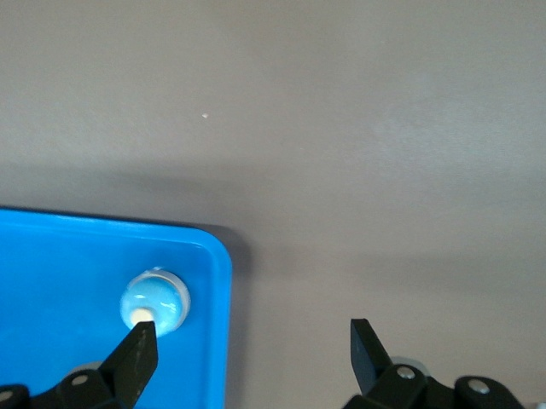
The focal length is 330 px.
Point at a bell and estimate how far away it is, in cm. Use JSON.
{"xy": [153, 302], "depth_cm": 30.6}
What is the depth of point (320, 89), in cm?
30.2
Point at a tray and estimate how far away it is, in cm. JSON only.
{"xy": [77, 280], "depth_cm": 34.5}
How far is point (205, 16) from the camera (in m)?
0.30
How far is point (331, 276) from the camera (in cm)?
32.6
